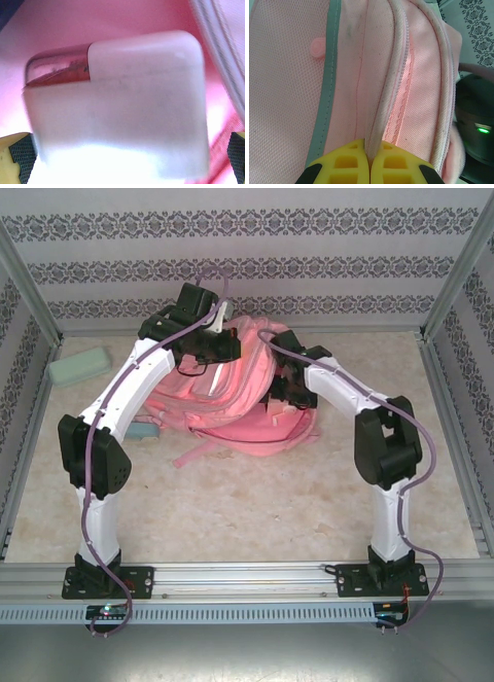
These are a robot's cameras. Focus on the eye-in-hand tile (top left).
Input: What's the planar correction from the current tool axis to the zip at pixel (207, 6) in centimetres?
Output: right: 3.6 / up: 5.7
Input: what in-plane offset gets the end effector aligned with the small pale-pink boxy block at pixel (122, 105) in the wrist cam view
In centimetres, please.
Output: left: 0.4 / up: 2.3
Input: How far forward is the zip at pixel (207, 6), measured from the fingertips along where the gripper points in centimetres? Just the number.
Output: 3.0
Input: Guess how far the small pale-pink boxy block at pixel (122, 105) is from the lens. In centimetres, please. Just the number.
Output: 8.1
